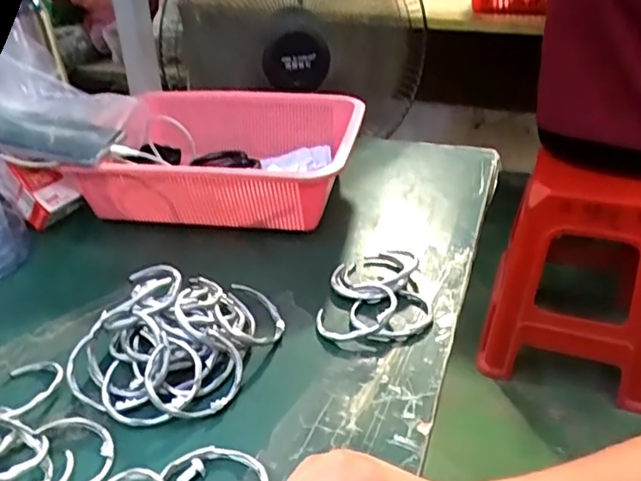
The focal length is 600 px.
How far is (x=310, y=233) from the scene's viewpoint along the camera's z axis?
59.8 cm

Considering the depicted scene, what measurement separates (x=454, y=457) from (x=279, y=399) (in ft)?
3.034

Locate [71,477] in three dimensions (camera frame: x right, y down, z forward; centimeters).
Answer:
(-15.2, 14.5, 36.7)

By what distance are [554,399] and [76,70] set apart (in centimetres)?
165.4

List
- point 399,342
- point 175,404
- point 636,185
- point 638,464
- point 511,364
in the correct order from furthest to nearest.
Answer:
point 511,364 → point 636,185 → point 399,342 → point 175,404 → point 638,464

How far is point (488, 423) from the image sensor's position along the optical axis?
134.2cm

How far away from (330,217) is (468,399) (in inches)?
36.43

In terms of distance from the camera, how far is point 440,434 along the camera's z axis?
126.6 cm

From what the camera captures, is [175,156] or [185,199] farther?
[175,156]

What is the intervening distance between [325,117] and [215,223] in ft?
0.611

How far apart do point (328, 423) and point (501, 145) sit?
7.141 ft

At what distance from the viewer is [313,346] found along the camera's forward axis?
46.4 centimetres

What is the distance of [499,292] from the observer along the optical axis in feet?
4.370

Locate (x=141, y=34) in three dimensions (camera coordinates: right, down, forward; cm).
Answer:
(-20.8, -23.9, 69.6)

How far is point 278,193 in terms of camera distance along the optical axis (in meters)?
0.555

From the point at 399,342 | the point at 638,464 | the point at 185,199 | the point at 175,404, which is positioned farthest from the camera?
the point at 185,199

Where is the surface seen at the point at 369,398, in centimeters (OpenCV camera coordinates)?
(3.4, 10.9, 41.5)

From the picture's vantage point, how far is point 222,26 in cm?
134.1

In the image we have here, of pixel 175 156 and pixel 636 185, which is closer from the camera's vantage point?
pixel 175 156

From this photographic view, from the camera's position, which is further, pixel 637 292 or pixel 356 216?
pixel 637 292

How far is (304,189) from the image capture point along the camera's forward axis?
0.546 metres

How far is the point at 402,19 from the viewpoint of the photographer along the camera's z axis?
0.858 meters

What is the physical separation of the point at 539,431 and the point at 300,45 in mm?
1042
